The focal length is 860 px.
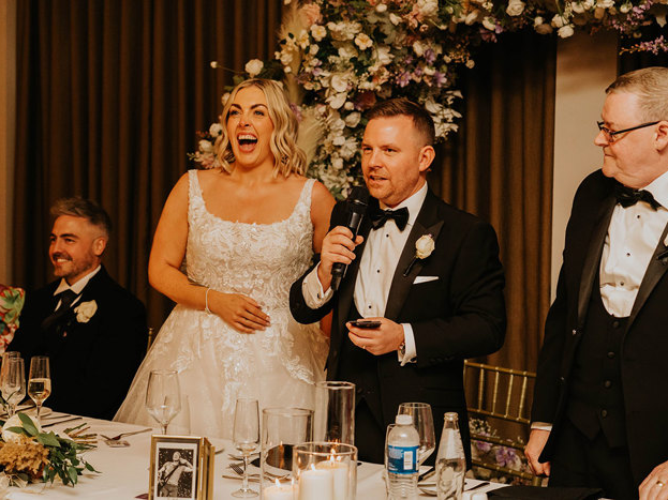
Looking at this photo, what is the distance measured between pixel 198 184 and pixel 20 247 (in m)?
2.68

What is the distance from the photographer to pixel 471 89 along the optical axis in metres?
3.84

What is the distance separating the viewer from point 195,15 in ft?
15.9

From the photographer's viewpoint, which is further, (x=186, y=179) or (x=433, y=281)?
(x=186, y=179)

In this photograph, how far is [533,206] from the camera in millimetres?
3734

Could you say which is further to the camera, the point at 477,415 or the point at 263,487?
the point at 477,415

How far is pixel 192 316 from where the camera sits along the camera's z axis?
10.9ft

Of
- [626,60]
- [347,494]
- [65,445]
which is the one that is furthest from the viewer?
[626,60]

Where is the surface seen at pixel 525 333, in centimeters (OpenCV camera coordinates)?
(83, 36, 372)

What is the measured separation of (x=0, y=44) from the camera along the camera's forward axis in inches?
221

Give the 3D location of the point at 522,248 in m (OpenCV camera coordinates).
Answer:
(0.82, 0.00, 3.77)

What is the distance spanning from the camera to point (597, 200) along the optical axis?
2527 mm

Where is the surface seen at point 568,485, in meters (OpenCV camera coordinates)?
(0.66, 0.66, 2.43)

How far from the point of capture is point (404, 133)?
271 centimetres

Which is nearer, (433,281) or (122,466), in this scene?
(122,466)

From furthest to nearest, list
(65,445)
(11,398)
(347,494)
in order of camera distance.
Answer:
1. (11,398)
2. (65,445)
3. (347,494)

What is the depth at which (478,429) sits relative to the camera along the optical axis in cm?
375

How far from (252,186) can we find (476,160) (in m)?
1.11

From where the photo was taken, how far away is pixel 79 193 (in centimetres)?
540

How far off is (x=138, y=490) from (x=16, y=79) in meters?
4.29

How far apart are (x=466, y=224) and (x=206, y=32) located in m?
2.71

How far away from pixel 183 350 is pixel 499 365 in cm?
140

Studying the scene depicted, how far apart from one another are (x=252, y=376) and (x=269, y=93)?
3.54 ft
